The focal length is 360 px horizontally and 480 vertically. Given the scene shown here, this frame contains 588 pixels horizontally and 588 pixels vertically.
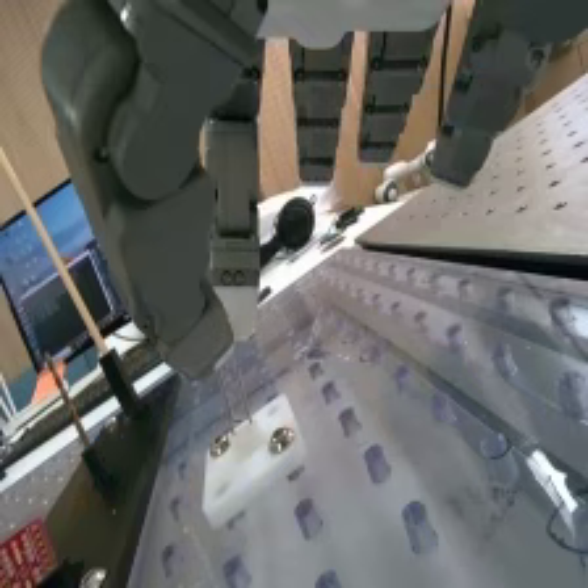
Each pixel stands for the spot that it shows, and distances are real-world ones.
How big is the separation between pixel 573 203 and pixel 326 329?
0.445ft

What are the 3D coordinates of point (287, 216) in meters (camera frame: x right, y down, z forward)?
(-0.028, -0.153, 0.959)

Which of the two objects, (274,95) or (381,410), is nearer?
(381,410)

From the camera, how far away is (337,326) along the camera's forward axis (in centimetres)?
21.3

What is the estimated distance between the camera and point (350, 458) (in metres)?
0.117

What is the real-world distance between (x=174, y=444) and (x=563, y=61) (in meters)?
3.132

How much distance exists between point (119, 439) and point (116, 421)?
45 millimetres

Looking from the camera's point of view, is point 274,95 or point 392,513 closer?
point 392,513

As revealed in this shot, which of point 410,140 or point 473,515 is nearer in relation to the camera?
point 473,515

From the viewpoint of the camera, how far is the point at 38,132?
2.330 meters

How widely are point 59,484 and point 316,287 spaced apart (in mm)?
222

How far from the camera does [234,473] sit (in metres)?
0.132

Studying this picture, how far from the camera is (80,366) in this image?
6.203 ft

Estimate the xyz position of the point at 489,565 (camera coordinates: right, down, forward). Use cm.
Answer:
(3.8, 4.1, 7.1)

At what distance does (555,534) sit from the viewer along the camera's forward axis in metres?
0.069

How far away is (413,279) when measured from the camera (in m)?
0.207

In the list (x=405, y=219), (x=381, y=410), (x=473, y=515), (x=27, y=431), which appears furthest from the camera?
(x=27, y=431)

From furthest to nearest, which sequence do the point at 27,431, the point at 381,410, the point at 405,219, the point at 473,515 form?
the point at 27,431
the point at 405,219
the point at 381,410
the point at 473,515

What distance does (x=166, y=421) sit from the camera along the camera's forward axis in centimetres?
22.8

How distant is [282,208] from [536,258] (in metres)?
0.850

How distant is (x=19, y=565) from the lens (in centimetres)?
13.1

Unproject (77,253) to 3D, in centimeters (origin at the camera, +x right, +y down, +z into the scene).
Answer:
(-58.4, -7.9, 94.6)

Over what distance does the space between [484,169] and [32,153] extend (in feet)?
9.287
